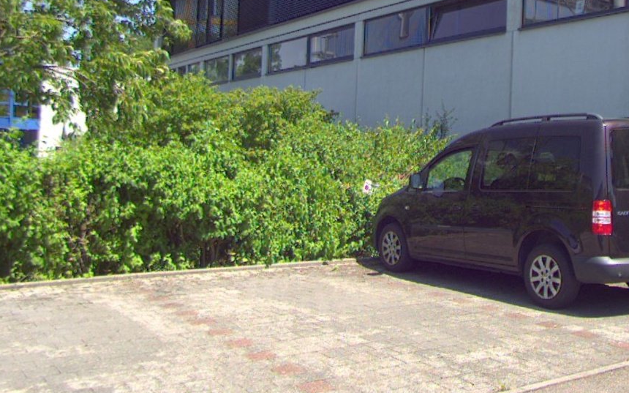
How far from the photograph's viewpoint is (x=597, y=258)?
20.9 ft

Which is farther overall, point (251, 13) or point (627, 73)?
point (251, 13)

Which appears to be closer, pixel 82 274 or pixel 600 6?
pixel 82 274

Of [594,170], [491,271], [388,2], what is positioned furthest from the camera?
[388,2]

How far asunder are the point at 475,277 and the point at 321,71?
1269 centimetres

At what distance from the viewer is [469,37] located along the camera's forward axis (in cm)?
1480

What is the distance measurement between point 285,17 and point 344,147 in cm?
1035

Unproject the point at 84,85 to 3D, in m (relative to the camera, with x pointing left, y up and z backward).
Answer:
(3.33, 1.57, -10.95)

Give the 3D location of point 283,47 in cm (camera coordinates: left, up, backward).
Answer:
(98, 473, -2388)

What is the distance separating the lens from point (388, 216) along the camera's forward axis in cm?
953

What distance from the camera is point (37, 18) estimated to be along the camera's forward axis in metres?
10.2

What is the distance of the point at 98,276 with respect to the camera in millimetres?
8331

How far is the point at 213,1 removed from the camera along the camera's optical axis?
2833 centimetres

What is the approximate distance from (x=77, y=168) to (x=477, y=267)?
4896 millimetres

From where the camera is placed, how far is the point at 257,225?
31.4ft

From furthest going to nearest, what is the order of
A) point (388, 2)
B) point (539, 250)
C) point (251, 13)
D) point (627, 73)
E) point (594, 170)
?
point (251, 13), point (388, 2), point (627, 73), point (539, 250), point (594, 170)

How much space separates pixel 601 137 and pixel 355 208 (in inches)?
181

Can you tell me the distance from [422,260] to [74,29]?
6258 millimetres

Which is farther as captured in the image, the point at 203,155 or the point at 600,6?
the point at 600,6

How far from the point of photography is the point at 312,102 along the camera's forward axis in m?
17.8

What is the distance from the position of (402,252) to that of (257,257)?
1888 mm

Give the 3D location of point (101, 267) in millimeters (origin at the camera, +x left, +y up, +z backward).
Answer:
(2478, -790, -8943)

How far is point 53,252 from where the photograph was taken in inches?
334
